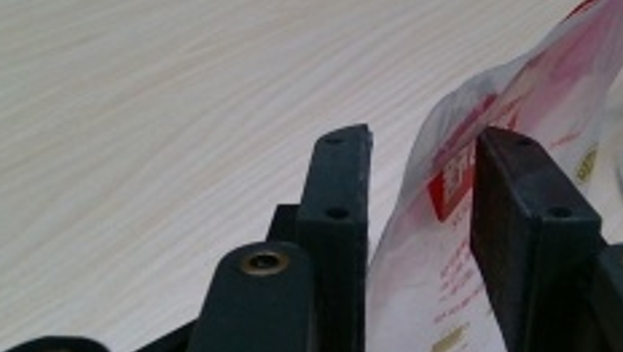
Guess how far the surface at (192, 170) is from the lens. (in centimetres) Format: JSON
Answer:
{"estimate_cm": 33.7}
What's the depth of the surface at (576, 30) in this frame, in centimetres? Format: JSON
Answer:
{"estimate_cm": 10.6}
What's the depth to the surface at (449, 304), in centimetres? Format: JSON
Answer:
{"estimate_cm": 12.7}
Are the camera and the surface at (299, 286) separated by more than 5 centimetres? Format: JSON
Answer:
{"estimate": true}
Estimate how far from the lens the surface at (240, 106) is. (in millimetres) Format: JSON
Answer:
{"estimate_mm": 371}
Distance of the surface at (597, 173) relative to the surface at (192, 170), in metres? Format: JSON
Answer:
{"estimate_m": 0.234}
